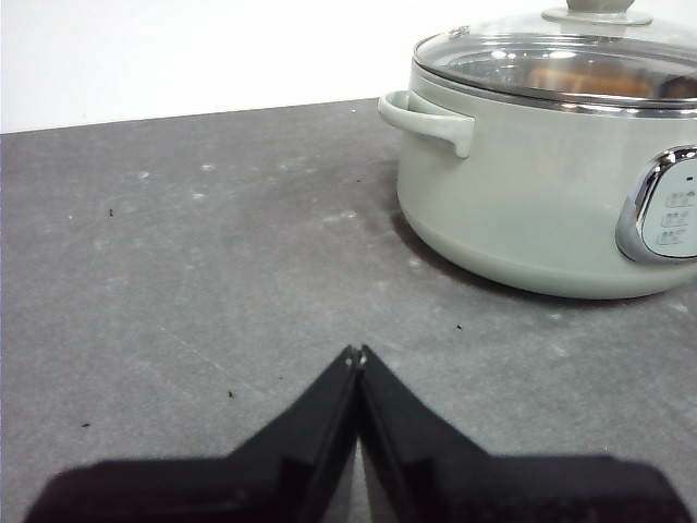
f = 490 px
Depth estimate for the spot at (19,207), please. about 0.46 metres
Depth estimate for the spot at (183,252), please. about 0.39 metres
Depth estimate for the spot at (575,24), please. about 0.32 metres
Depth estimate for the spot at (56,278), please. about 0.36 metres
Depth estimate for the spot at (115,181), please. about 0.51 metres
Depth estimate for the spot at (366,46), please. about 0.74 metres
